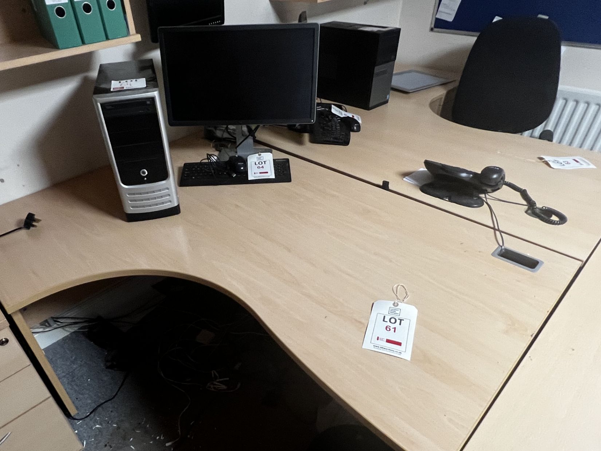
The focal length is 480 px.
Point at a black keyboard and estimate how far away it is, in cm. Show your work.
Pixel: (226, 176)
Opposite edges: (181, 176), (289, 172)
Apparent size = sqrt((289 - 181)^2 + (176 - 172)^2) = 108 px
True size ≈ 37.7 cm
Distance = focal length * true size / apparent size = 480 * 37.7 / 108 = 167.6 cm
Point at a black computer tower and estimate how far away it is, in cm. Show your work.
Pixel: (136, 139)
Opposite edges: (120, 63), (153, 217)
Apparent size = sqrt((153 - 120)^2 + (217 - 63)^2) = 157 px
True size ≈ 45.1 cm
Distance = focal length * true size / apparent size = 480 * 45.1 / 157 = 137.9 cm
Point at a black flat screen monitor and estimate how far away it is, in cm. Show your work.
Pixel: (240, 74)
Opposite edges: (165, 76), (316, 73)
Apparent size = sqrt((316 - 165)^2 + (76 - 73)^2) = 151 px
True size ≈ 49.9 cm
Distance = focal length * true size / apparent size = 480 * 49.9 / 151 = 158.6 cm
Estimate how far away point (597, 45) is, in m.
2.29
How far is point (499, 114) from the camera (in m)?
2.29
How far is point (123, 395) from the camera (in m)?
1.86
